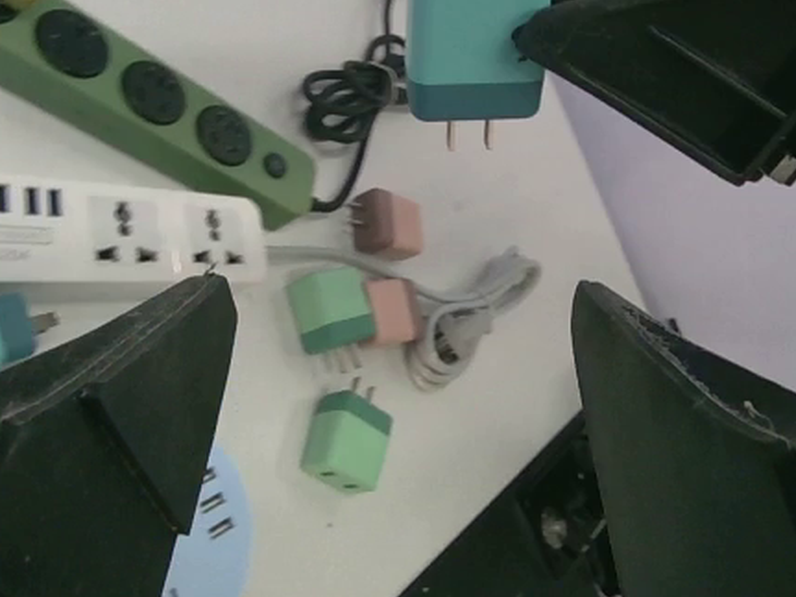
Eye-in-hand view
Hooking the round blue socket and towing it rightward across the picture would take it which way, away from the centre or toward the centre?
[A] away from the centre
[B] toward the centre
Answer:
[B] toward the centre
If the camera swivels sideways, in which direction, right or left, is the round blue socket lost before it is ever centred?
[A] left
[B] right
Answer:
[B] right
